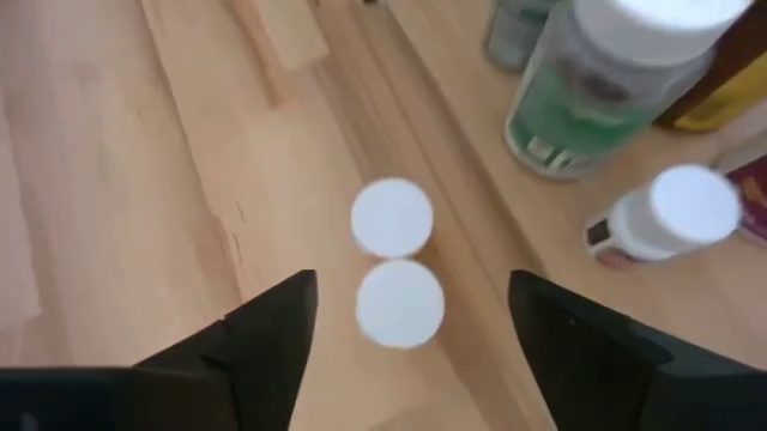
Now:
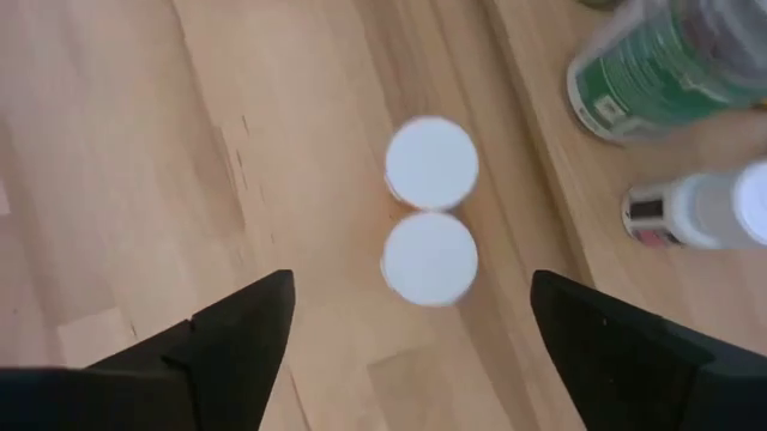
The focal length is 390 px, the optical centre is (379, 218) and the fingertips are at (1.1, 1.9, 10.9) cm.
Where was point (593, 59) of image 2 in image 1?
[515, 110]
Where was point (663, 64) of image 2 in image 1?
[556, 102]
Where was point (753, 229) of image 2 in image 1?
[677, 230]
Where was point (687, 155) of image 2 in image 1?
[629, 177]
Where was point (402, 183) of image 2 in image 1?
[366, 237]
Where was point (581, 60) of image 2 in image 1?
[510, 114]
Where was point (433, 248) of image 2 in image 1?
[400, 292]
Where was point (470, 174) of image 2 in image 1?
[427, 220]
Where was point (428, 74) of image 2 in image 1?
[394, 149]
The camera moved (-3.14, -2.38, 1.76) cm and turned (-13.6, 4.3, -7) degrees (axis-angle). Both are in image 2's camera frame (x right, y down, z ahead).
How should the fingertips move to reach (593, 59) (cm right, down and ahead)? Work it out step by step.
Same point in image 1: (515, 110)
Lens distortion: small
Corrected for the turn = (515, 110) rotated by (13.6, -4.3, 7) degrees = (513, 23)
Shift in x = 513 - 593 = -80 px
Pixels from centre = 513 - 379 = 134 px
Depth = (focal length * move right - pixels from centre * move ahead) / shift = (390 * (-3.14) - 134 * 1.76) / (-80) = (-1224.6 - 235.84) / (-80) = -1460.44 / (-80) = 18.3 cm
Right of the camera = (x - centre x) * depth / focal length = (593 - 379) * 18.3 / 390 = 10.0 cm
Down from the camera = (y - centre y) * depth / focal length = (59 - 218) * 18.3 / 390 = -7.5 cm
Offset = (right, down, depth) - fingertips = (10.0, -7.5, 18.3) - (1.1, 1.9, 10.9) = (8.9, -9.4, 7.4) cm
Between the fingers? no
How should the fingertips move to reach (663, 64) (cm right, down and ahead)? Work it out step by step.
Same point in image 1: (556, 102)
Lens distortion: small
Corrected for the turn = (556, 102) rotated by (13.6, -4.3, 7) degrees = (556, 21)
Shift in x = 556 - 663 = -107 px
Pixels from centre = 556 - 379 = 177 px
Depth = (focal length * move right - pixels from centre * move ahead) / shift = (390 * (-3.14) - 177 * 1.76) / (-107) = (-1224.6 - 311.52) / (-107) = -1536.12 / (-107) = 14.4 cm
Right of the camera = (x - centre x) * depth / focal length = (663 - 379) * 14.4 / 390 = 10.5 cm
Down from the camera = (y - centre y) * depth / focal length = (64 - 218) * 14.4 / 390 = -5.7 cm
Offset = (right, down, depth) - fingertips = (10.5, -5.7, 14.4) - (1.1, 1.9, 10.9) = (9.4, -7.6, 3.5) cm
Between the fingers? no
